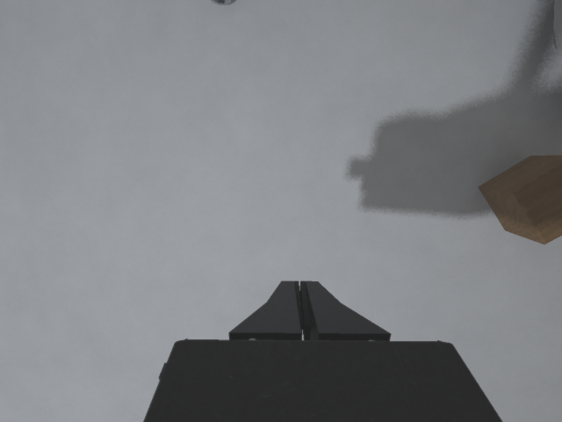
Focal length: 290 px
Determine the distance from the cube seen at (529, 198) to the point at (24, 112). Round it.
roughly 37 centimeters
is the point at (82, 399) more distant from the lens than the cube seen at (529, 198)
yes
please estimate depth for the point at (387, 43)
Round it.
roughly 20 centimeters
What distance is the point at (68, 66) from the camera at? Round it.
roughly 22 centimeters
How far away does the point at (1, 358) sit from the point where this was shot? Round it.
roughly 28 centimeters
What is the distance between the camera and the point at (549, 32)? Round it.
roughly 19 centimeters
